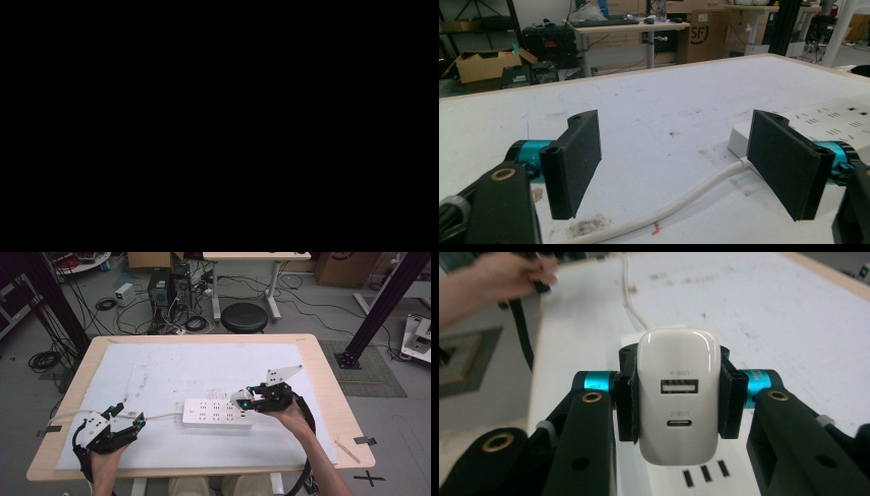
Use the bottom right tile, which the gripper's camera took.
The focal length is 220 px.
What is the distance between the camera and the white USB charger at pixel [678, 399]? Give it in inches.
Its depth is about 3.7 in.
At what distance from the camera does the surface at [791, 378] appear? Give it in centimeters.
Approximately 25.3 cm.
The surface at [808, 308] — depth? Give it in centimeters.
Looks like 33.8 cm.
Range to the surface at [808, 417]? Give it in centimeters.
It's roughly 6.5 cm from the lens.
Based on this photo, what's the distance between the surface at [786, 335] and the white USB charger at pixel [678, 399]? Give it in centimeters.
Roughly 27.8 cm in a straight line.
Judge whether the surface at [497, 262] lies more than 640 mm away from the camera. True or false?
false
